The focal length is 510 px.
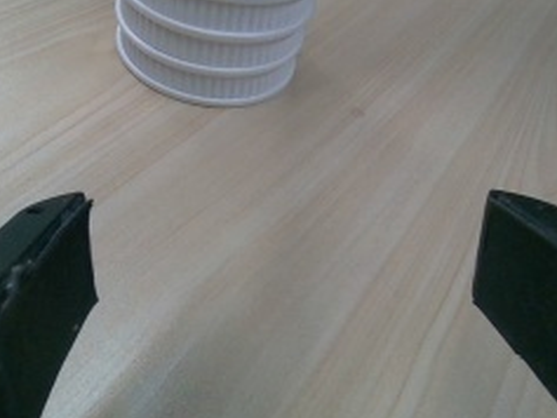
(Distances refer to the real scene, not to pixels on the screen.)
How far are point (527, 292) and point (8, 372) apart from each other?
7.9 cm

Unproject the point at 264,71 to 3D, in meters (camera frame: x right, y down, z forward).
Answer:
(-0.006, -0.052, 0.192)

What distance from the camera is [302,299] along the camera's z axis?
15.3cm

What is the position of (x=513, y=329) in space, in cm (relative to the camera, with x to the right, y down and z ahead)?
(4.0, 2.0, 9.1)

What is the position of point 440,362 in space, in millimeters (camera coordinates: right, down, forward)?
(46, 44, 152)

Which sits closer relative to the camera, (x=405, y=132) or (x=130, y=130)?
(x=130, y=130)

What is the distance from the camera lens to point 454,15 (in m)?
0.30

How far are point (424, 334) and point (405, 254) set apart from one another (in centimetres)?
2.8

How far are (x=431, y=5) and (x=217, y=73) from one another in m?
0.17

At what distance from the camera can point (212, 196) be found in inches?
6.66

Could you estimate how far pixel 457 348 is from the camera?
0.16 meters

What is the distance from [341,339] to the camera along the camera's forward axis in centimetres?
14.8

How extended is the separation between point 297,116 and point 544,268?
13.6cm

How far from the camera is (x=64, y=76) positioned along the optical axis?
188 mm

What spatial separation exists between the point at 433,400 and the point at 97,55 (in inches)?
6.81

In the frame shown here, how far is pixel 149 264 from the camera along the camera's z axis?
147 millimetres

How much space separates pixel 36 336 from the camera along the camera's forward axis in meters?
0.07

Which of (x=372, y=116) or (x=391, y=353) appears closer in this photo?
(x=391, y=353)

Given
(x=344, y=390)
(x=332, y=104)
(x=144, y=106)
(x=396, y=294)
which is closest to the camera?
(x=344, y=390)

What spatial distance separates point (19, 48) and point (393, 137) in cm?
15.5

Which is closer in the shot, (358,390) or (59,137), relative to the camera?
(358,390)

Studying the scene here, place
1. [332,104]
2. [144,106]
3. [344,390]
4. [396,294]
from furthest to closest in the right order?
[332,104]
[144,106]
[396,294]
[344,390]

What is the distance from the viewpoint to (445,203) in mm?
195
